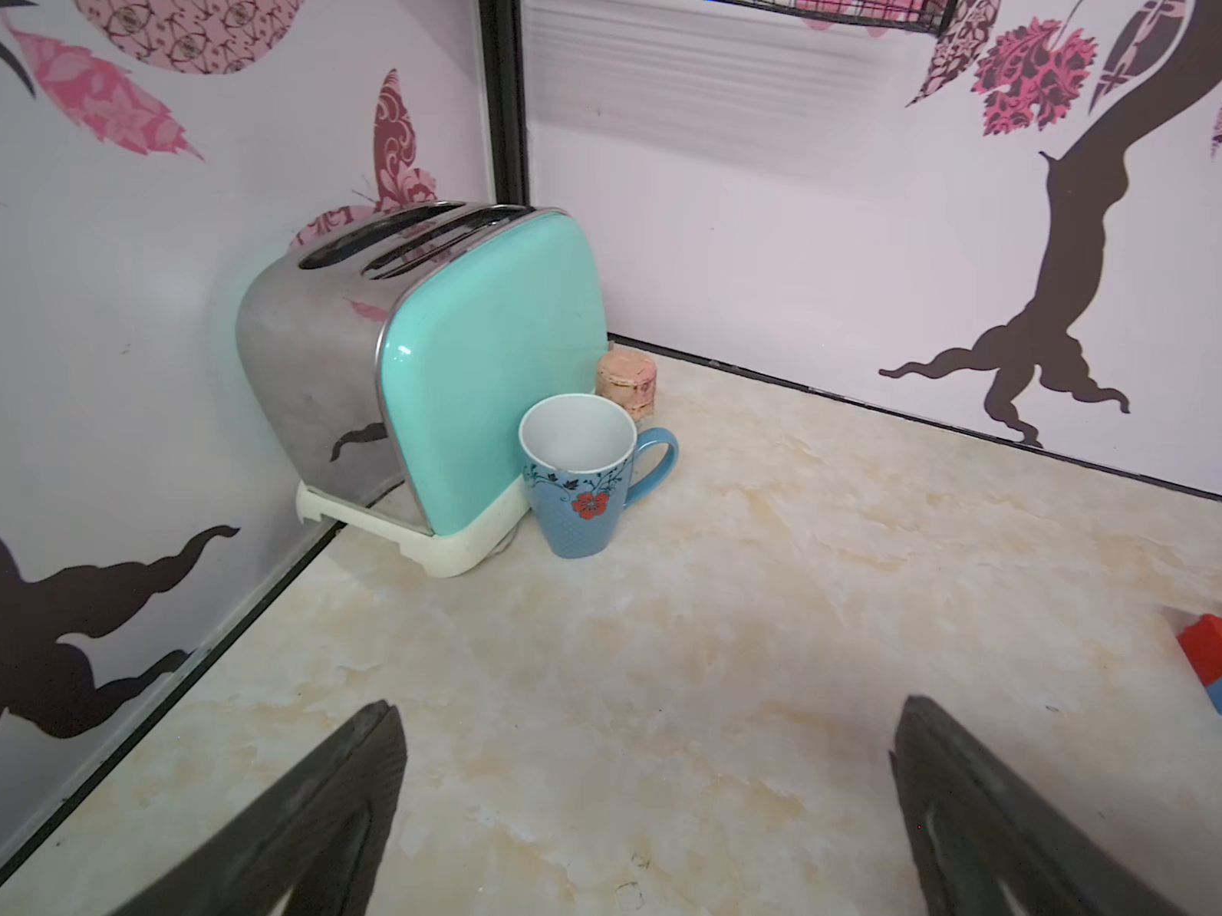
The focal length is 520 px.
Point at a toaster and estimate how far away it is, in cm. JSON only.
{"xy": [412, 327], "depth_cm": 30.3}
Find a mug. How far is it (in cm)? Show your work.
Position in the image: (581, 439)
Opposite edges: (535, 514), (625, 411)
Size in the image = √((625 - 535)² + (514 - 411)²) = 137 px
Physical size ≈ 9.5 cm
Depth = focal length × physical size / size in the image = 520 × 9.5 / 137 = 36.1 cm
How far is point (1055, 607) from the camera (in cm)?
41.4
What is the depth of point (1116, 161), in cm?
45.2
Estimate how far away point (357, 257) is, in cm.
35.1
